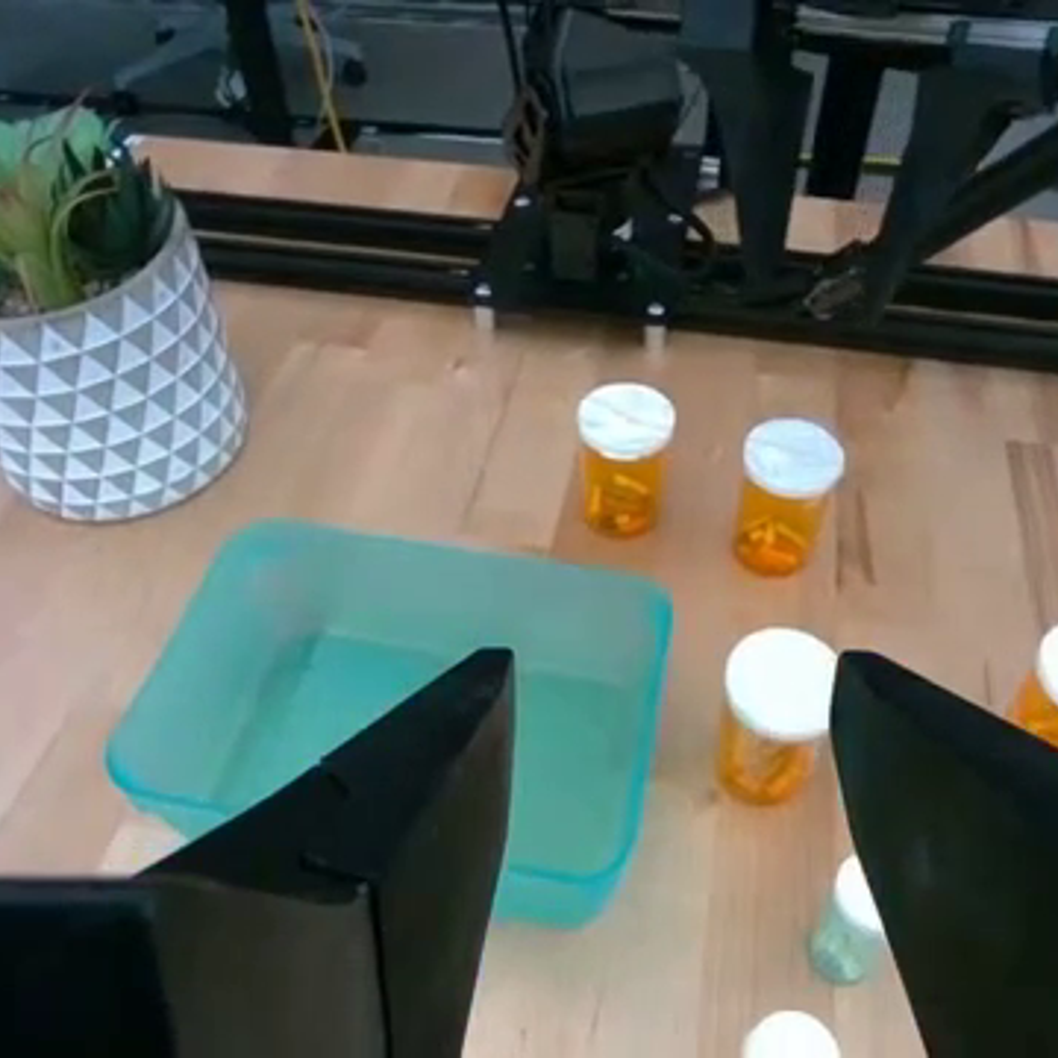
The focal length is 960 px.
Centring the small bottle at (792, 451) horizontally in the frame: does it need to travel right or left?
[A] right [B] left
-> B
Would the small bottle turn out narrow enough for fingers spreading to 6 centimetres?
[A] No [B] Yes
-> B
